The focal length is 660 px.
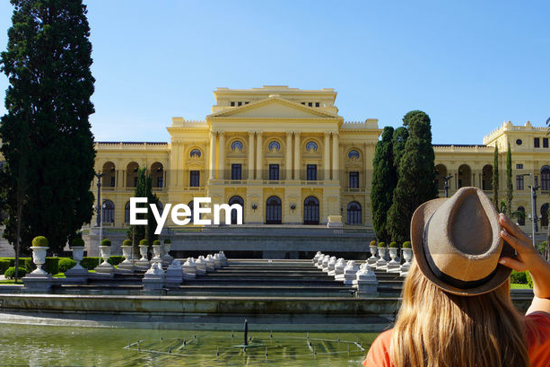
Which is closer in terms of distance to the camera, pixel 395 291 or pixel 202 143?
pixel 395 291

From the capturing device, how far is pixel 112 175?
65.1 meters

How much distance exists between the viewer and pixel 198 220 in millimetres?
56130

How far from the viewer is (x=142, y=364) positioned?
7.41m

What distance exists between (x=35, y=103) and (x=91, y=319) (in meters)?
17.4

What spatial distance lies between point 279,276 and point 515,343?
1811 cm

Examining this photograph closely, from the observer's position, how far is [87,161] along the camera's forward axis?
26.9 m

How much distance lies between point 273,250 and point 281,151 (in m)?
21.6

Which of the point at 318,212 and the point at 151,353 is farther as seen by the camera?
the point at 318,212

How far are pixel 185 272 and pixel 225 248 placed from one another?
71.2 feet

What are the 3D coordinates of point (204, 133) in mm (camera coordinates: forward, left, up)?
(63069, 6751, 4730)

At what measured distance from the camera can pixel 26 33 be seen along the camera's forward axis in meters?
26.2

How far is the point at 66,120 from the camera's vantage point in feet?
86.6

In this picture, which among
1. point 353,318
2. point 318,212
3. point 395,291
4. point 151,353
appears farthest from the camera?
point 318,212

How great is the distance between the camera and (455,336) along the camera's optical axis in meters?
1.40

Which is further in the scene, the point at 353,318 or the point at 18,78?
the point at 18,78

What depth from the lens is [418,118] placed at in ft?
112

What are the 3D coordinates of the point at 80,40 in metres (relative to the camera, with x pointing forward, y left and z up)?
(27.41, 8.01, 5.84)

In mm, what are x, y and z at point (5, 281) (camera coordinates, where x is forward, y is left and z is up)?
(22277, 9143, -3336)

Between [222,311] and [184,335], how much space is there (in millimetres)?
844

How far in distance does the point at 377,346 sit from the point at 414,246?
24 cm

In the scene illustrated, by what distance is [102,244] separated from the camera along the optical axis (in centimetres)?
4155

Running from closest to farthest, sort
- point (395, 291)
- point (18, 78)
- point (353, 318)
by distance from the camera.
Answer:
point (353, 318)
point (395, 291)
point (18, 78)
